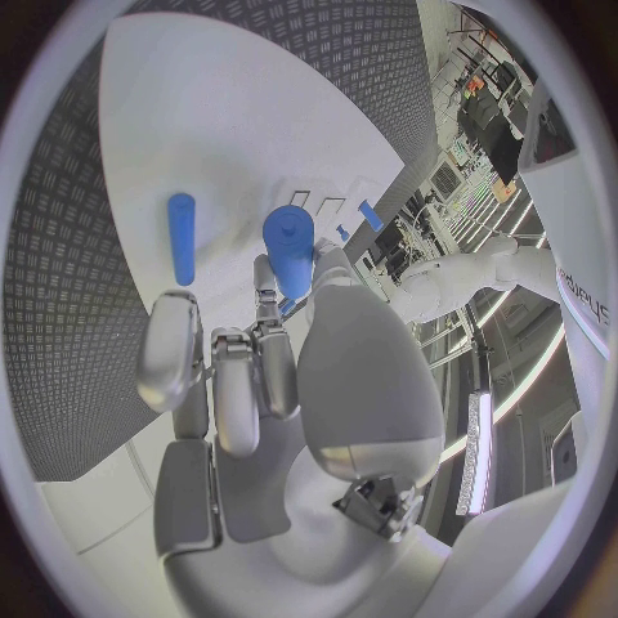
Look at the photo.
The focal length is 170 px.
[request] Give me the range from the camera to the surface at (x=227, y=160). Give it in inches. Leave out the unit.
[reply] 3.0
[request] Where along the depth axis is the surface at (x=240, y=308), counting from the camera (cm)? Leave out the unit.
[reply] 23.0
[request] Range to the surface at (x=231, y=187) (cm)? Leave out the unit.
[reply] 9.1
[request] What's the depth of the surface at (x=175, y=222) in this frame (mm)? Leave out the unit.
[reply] 73
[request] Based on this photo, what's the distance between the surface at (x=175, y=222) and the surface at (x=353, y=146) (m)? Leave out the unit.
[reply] 0.155
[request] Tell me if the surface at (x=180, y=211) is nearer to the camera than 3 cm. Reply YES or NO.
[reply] NO
